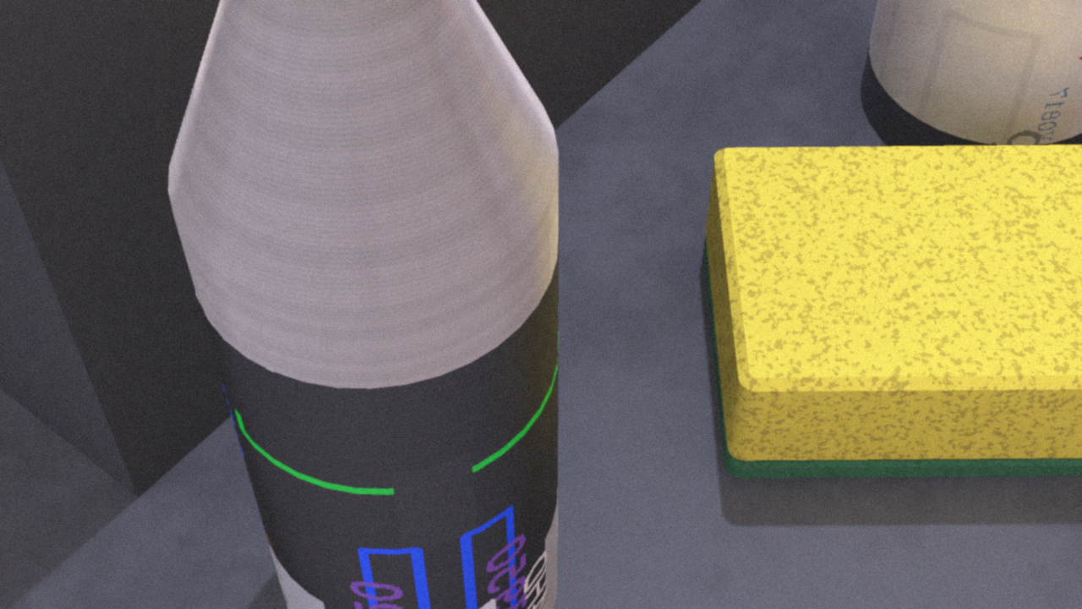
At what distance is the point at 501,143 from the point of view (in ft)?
0.644

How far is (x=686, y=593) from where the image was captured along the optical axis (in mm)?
305

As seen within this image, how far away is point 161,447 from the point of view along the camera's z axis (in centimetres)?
31.9

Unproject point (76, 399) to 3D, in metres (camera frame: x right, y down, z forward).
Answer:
(-0.095, 0.020, 0.303)

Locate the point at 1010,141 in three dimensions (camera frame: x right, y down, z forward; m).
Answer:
(0.116, -0.040, 0.366)

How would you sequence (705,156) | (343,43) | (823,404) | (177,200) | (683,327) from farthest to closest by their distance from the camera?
(705,156) > (683,327) > (823,404) > (177,200) > (343,43)

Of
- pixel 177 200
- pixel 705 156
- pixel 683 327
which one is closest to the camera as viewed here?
pixel 177 200

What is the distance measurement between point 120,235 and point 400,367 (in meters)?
0.093

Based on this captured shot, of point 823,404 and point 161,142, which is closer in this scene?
point 161,142

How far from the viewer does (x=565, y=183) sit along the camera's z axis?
1.249ft

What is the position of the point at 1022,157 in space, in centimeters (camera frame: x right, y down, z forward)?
(11.0, -3.3, 33.6)

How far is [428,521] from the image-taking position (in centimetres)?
23.7

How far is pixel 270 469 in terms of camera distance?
0.236 m

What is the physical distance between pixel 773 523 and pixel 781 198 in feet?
0.235

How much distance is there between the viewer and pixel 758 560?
310 millimetres

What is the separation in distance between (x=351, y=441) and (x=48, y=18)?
0.084 meters

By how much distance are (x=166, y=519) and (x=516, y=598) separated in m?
0.088

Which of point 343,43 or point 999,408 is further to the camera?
point 999,408

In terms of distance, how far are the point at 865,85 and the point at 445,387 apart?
0.721 ft

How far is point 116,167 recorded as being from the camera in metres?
0.264

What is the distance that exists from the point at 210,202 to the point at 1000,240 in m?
0.190

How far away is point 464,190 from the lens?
19.3 cm

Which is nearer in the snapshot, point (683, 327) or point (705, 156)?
point (683, 327)
